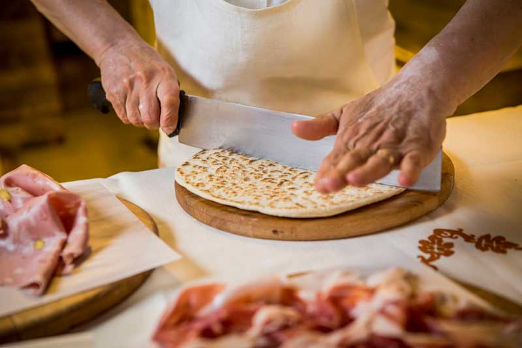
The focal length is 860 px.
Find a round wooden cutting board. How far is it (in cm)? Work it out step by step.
Position in the image: (321, 226)
Edges: (190, 214), (446, 198)
Size in the image = √((446 − 190)² + (214 − 198)²) = 256 px
True size ≈ 26.3 cm
Distance = focal length × true size / size in the image = 860 × 26.3 / 256 = 88.4 cm
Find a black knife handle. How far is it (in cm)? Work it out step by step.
Position in the image: (107, 106)
Edges: (87, 92), (181, 117)
Size in the image = √((181 − 87)² + (117 − 92)²) = 97 px
True size ≈ 12.3 cm
Distance = focal length × true size / size in the image = 860 × 12.3 / 97 = 109.1 cm
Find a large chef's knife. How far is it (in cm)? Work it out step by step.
Position in the image: (258, 134)
Edges: (89, 92), (438, 181)
Size in the image = √((438 − 89)² + (181 − 92)²) = 360 px
True size ≈ 41.6 cm
Distance = focal length × true size / size in the image = 860 × 41.6 / 360 = 99.4 cm
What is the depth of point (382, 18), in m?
1.115
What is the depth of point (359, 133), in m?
0.847
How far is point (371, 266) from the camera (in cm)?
78.4
